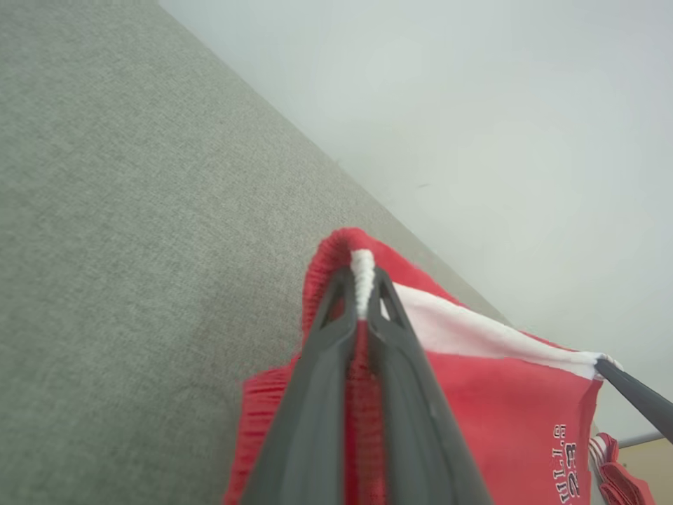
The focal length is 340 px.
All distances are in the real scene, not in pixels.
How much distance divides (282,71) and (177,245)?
378 millimetres

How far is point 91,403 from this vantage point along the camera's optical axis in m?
0.10

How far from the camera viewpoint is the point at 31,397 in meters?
0.09

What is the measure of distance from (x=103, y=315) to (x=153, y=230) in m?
0.04

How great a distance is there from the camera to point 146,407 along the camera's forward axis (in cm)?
10.5

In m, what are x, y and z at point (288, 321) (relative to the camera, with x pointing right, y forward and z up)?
(-0.023, 0.163, -0.033)

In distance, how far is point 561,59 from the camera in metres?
0.41

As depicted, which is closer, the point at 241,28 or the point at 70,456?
the point at 70,456

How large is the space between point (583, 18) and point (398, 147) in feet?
0.85

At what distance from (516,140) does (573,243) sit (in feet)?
0.78

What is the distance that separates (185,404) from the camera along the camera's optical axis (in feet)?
0.37

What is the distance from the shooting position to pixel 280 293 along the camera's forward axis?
6.67 inches

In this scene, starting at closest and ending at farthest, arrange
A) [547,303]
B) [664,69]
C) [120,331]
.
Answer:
1. [120,331]
2. [664,69]
3. [547,303]

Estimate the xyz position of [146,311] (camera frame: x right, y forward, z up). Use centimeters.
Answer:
(-6.8, 12.1, -2.1)

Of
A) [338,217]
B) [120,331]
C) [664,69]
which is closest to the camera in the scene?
[120,331]

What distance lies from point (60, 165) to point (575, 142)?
1.882 ft

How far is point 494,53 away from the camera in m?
0.41

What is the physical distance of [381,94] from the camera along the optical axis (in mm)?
452

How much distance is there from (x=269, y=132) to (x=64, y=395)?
0.693 ft

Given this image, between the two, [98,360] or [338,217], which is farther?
[338,217]

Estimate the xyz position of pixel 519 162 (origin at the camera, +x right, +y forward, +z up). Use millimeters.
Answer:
(270, 493, 134)

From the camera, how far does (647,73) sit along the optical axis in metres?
0.41
